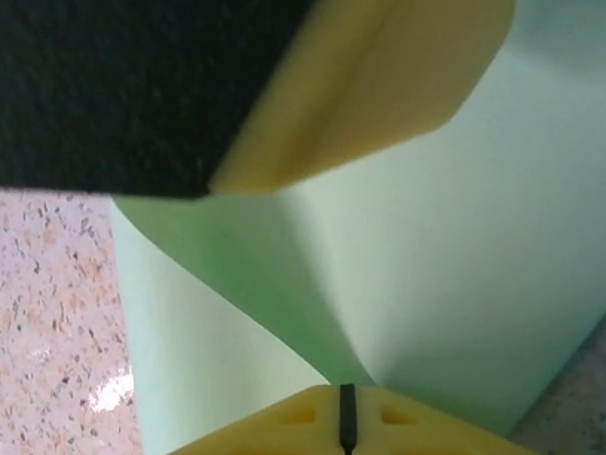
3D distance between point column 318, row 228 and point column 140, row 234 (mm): 53
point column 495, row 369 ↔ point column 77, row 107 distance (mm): 74
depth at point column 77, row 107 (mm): 37
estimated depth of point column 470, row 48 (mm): 58
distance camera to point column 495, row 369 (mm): 89
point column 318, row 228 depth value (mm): 107
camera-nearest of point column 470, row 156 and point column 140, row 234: point column 470, row 156
